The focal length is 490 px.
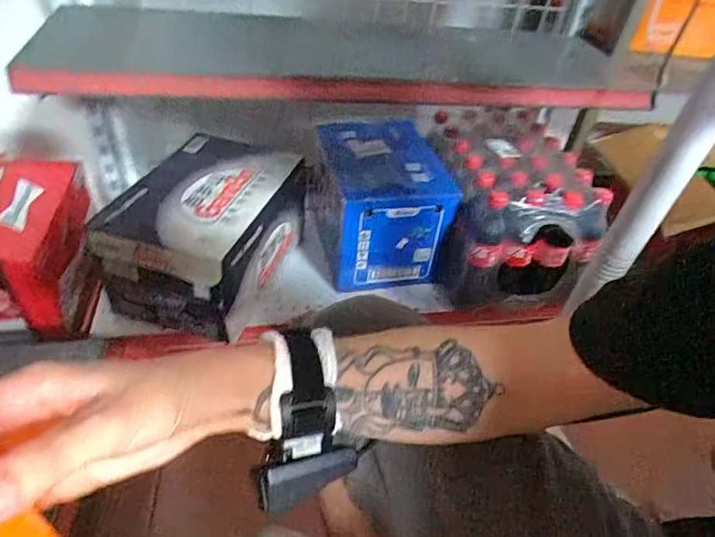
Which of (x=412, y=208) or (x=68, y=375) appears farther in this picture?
(x=412, y=208)

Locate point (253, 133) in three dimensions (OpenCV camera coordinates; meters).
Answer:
(-0.223, -0.290, 1.054)

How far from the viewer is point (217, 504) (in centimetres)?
84.7

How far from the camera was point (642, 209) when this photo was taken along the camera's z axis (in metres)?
0.48

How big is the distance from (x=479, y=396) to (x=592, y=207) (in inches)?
22.55

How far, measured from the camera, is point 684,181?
0.46 meters

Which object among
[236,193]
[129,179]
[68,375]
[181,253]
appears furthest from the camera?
[129,179]

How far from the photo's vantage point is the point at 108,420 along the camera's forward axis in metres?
0.23

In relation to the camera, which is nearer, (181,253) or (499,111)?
(181,253)

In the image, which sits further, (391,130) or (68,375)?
(391,130)

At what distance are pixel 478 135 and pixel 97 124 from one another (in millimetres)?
693

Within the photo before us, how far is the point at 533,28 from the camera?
96.7 cm

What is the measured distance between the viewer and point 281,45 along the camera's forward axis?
0.91 metres

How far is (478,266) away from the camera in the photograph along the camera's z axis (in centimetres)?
83.7

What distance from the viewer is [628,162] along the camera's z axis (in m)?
1.32

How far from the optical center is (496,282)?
869mm

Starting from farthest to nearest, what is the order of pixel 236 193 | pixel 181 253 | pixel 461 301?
pixel 461 301 → pixel 236 193 → pixel 181 253

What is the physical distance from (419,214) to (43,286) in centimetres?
62.7

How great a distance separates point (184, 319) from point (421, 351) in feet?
1.83

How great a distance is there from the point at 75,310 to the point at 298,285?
0.39 metres

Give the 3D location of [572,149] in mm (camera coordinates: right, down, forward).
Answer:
(443, -245, 1006)

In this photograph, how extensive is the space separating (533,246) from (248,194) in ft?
1.60

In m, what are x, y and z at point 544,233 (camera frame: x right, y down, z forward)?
(0.310, -0.058, 0.809)
